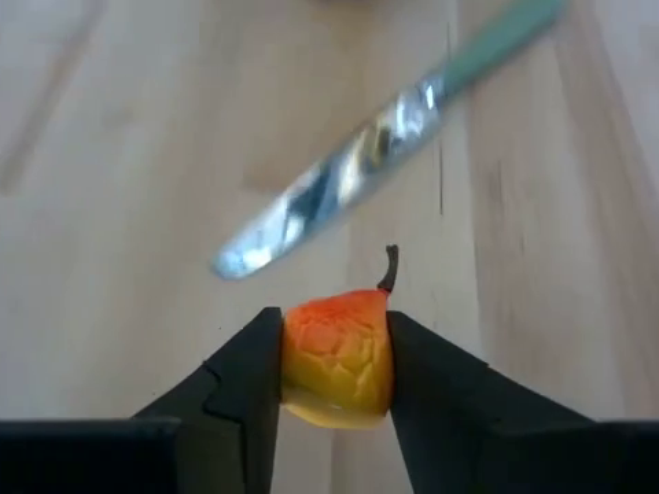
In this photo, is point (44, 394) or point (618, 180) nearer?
point (44, 394)

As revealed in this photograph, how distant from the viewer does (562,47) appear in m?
0.224

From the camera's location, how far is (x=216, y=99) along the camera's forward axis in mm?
190

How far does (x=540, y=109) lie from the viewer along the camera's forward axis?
0.665 feet

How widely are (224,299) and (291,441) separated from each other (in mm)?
50

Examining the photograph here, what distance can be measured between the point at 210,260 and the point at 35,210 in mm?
71

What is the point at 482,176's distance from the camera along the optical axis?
7.19 inches

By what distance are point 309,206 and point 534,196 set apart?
88 millimetres

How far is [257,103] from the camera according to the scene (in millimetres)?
191

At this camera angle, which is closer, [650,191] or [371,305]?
[371,305]

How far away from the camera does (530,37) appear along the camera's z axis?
0.729 ft

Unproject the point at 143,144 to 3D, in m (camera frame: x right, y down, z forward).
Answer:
(-0.076, -0.042, 0.175)

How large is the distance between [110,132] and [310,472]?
150 millimetres

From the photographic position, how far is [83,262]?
0.149 m

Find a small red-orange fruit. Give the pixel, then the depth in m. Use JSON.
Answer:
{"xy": [338, 360], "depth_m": 0.087}

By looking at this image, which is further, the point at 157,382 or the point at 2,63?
the point at 2,63

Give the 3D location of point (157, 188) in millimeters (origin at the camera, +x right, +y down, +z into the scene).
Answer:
(-67, -22, 166)

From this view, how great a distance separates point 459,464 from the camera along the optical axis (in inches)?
2.63
